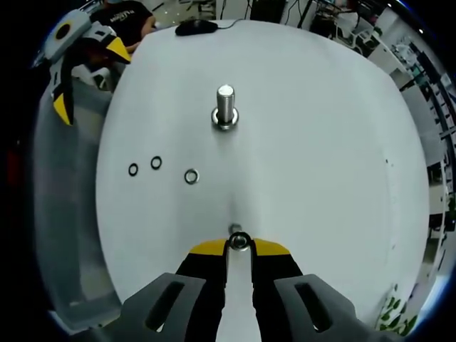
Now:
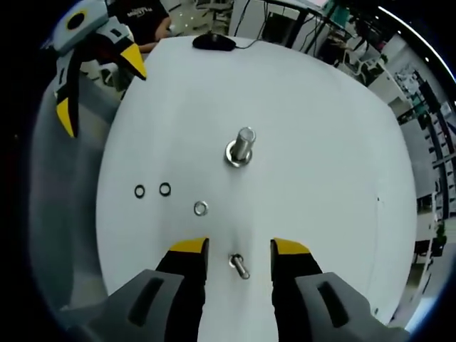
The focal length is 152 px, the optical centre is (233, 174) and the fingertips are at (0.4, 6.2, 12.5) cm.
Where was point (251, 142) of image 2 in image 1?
[231, 96]
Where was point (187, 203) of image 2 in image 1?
[177, 173]
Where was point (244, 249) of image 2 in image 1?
[242, 217]
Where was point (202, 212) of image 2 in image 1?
[193, 180]
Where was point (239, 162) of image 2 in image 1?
[226, 124]
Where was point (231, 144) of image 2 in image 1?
[217, 109]
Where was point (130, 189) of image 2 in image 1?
[124, 168]
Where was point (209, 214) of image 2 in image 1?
[201, 181]
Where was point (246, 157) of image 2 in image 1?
[233, 119]
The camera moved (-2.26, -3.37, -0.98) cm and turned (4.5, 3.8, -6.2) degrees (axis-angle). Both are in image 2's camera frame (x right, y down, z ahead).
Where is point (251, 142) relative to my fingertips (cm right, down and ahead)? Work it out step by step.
In image 1: (231, 96)
Lens distortion: too large to triangulate
Depth ≈ 15.4 cm
Right of the camera = (x - centre x) × depth / focal length = (251 - 233) × 15.4 / 152 = 1.8 cm
Down from the camera = (y - centre y) × depth / focal length = (142 - 174) × 15.4 / 152 = -3.2 cm
Offset = (right, down, depth) - fingertips = (1.8, -3.2, 15.4) - (0.4, 6.2, 12.5) = (1.4, -9.4, 2.9) cm
Between the fingers? no
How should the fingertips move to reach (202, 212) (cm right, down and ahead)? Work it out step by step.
In image 1: (193, 180)
Lens distortion: small
Without the rotation = (193, 180) rotated by (-4.5, -3.8, 6.2) degrees = (181, 187)
Parallax in y = 187 - 212 = -25 px
Pixels from centre = 187 - 174 = 13 px
Depth = (focal length × move down - pixels from centre × move ahead) / parallax = (152 × (-3.37) - 13 × (-0.98)) / (-25) = (-512.24 - (-12.74)) / (-25) = -499.5 / (-25) = 20.0 cm
Right of the camera ≈ -4.3 cm
Down from the camera ≈ 5.3 cm
Offset = (right, down, depth) - fingertips = (-4.3, 5.3, 20.0) - (0.4, 6.2, 12.5) = (-4.7, -0.9, 7.5) cm
Between the fingers? no
